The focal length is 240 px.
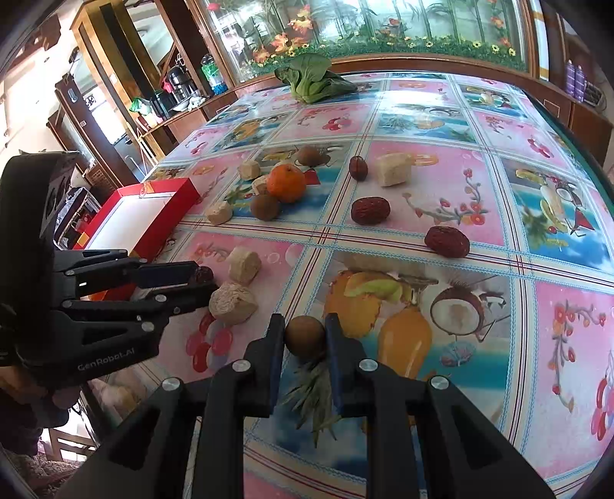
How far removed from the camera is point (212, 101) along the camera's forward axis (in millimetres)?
1176

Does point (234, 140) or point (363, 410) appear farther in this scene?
point (234, 140)

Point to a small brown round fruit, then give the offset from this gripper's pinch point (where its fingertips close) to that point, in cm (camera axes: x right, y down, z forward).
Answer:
[305,338], offset (-0.1, 0.0, -2.3)

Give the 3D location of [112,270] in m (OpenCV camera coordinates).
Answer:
(-0.137, 0.008, 0.127)

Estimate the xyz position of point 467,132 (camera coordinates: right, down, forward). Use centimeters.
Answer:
(19.8, -15.4, 20.4)

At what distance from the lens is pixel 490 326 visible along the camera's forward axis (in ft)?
0.316

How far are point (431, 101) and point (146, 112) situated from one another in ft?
6.664

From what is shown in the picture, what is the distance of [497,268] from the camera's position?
113 mm

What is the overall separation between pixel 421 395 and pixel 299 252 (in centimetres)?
12.3

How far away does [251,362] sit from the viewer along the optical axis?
3.03 inches

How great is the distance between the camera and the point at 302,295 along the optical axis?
145mm

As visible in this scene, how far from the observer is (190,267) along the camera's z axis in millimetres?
169

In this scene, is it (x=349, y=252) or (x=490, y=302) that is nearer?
(x=490, y=302)

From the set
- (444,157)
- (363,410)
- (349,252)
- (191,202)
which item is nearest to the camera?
(363,410)

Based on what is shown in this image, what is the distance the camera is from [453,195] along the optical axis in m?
0.156

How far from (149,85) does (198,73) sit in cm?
79.0

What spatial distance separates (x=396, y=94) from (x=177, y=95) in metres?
1.748

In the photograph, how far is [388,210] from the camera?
0.152m
